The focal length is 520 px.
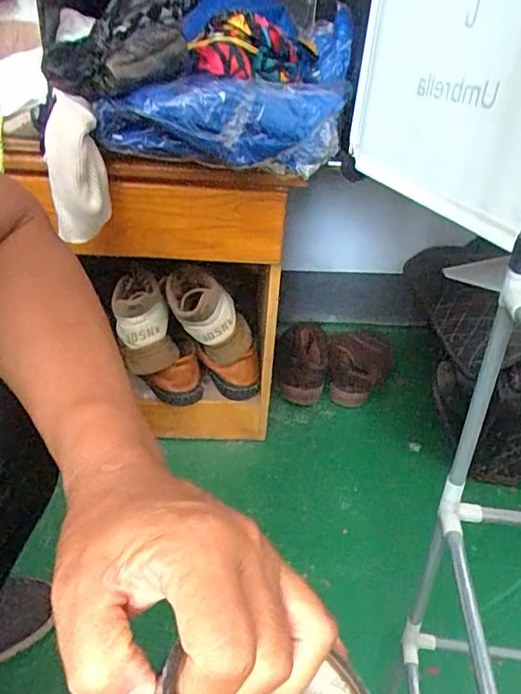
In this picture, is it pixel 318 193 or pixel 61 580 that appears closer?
pixel 61 580

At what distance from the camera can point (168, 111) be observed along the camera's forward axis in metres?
0.543

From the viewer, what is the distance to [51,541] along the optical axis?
73.9 cm

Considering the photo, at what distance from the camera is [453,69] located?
1.865 ft

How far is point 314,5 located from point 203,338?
60.9 centimetres

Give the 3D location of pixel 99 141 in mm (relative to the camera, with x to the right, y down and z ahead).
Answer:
(-191, -243, 619)

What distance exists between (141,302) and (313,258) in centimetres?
58.9

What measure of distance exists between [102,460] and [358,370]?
2.790ft

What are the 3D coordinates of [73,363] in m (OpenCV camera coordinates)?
(-0.110, 0.010, 0.308)

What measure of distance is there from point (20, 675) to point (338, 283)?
3.239 ft

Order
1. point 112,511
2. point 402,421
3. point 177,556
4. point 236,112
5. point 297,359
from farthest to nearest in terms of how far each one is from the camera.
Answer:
point 297,359 → point 402,421 → point 236,112 → point 112,511 → point 177,556

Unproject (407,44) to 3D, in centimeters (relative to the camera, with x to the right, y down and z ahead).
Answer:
(17.7, -36.6, 63.3)

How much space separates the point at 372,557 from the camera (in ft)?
2.575

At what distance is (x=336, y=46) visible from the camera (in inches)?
26.69

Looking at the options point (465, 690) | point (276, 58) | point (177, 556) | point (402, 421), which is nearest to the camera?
point (177, 556)

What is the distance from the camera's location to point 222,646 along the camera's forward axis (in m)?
0.179

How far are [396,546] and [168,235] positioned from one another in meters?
0.571

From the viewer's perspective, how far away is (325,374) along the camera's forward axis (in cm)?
106.7

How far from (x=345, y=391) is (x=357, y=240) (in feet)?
1.273

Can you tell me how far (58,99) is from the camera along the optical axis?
1.888ft

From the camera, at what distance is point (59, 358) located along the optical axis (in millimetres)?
307

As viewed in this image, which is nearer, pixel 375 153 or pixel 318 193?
pixel 375 153

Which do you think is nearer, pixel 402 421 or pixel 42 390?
pixel 42 390
